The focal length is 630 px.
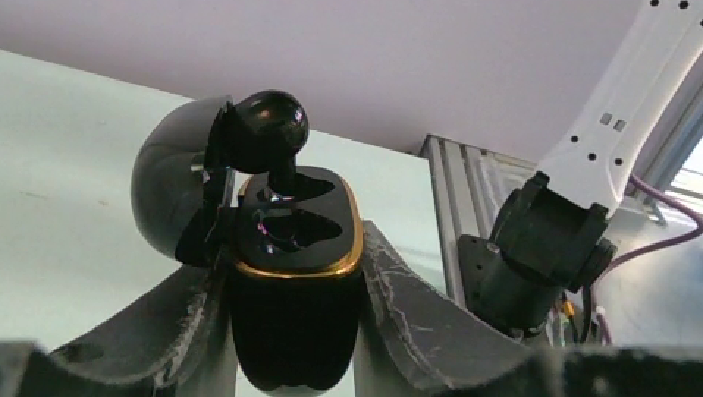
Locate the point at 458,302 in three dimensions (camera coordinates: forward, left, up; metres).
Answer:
(0.595, -0.096, -0.094)

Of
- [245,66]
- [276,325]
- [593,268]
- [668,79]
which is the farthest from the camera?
[245,66]

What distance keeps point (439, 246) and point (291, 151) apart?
0.550m

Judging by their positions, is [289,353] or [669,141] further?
[669,141]

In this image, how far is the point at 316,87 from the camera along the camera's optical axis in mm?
807

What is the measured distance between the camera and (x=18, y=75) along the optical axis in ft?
2.270

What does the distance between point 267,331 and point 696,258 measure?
0.802 meters

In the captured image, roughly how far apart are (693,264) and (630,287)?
129 mm

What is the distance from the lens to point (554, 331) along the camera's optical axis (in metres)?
0.598

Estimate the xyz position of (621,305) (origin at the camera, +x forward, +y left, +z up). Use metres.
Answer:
(0.663, -0.270, -0.106)

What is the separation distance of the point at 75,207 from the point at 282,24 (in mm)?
346

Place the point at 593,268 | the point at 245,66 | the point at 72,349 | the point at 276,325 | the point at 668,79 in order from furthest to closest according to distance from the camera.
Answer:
the point at 245,66
the point at 593,268
the point at 668,79
the point at 276,325
the point at 72,349

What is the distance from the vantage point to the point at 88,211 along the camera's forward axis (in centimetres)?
54.9

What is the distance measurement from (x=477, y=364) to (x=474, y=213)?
66.9cm

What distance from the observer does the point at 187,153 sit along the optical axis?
0.325 ft

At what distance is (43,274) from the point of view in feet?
1.575

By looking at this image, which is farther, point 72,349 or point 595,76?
point 595,76

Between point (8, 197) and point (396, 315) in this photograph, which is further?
point (8, 197)

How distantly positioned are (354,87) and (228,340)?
0.716m

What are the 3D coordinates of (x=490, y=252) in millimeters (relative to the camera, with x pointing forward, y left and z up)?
(652, -138, -53)

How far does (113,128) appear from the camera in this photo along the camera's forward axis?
66.1cm

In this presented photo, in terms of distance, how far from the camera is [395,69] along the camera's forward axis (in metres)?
0.792

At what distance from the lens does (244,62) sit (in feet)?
2.586
